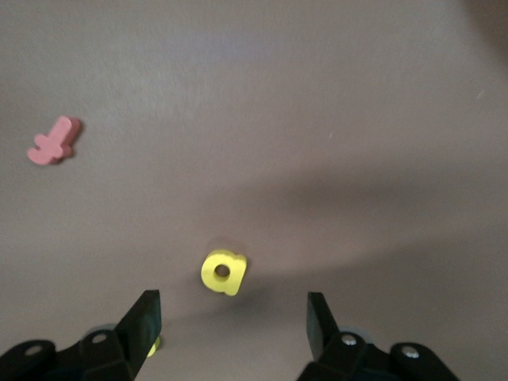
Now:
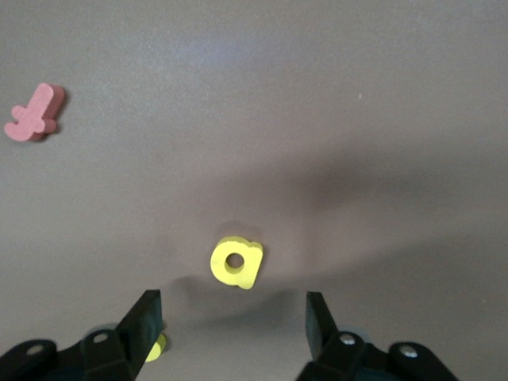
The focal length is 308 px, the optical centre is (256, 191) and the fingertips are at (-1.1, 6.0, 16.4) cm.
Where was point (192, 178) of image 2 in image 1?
[188, 199]
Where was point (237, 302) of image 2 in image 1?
[224, 306]
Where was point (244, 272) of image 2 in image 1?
[230, 281]
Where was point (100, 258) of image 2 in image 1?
[104, 265]
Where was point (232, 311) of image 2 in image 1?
[220, 314]
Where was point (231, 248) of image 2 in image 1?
[219, 260]
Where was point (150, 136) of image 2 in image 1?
[153, 162]
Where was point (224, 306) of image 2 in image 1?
[212, 310]
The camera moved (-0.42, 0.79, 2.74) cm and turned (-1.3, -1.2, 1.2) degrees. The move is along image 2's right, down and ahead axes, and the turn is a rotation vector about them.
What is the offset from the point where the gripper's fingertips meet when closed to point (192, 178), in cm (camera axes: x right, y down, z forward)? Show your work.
Same point in image 1: (188, 199)
Lens distortion: small
Corrected for the turn = (188, 199) rotated by (1.3, 1.2, -1.2) degrees = (195, 193)
Parallax in y = 193 - 178 = 15 px
Pixels from centre = 193 - 191 = 2 px
Depth = (focal length × move down - pixels from centre × move ahead) / parallax = (308 × 0.79 - 2 × 2.74) / 15 = (243.32 - 5.48) / 15 = 237.84 / 15 = 15.9 cm
Right of the camera = (x - centre x) × depth / focal length = (192 - 256) × 15.9 / 308 = -3.3 cm
Down from the camera = (y - centre y) × depth / focal length = (178 - 191) × 15.9 / 308 = -0.7 cm
From the fingertips = (right, down, depth) - fingertips = (-3.3, -0.7, 15.9) - (-1.1, 6.0, 16.4) = (-2.2, -6.7, -0.5) cm
If I closed now, would that point be between the fingertips? no
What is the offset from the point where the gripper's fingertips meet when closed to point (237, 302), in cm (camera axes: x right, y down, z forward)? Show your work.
Same point in image 1: (224, 306)
Lens distortion: small
Corrected for the turn = (224, 306) rotated by (1.3, 1.2, -1.2) degrees = (233, 298)
Parallax in x = 233 - 237 = -4 px, too small to triangulate
Depth by eye ≈ 17.0 cm
Right of the camera = (x - centre x) × depth / focal length = (237 - 256) × 17.0 / 308 = -1.0 cm
Down from the camera = (y - centre y) × depth / focal length = (302 - 191) × 17.0 / 308 = 6.1 cm
From the fingertips = (right, down, depth) - fingertips = (-1.0, 6.1, 17.0) - (-1.1, 6.0, 16.4) = (0.1, 0.1, 0.6) cm
If I closed now, would that point be between the fingertips? maybe
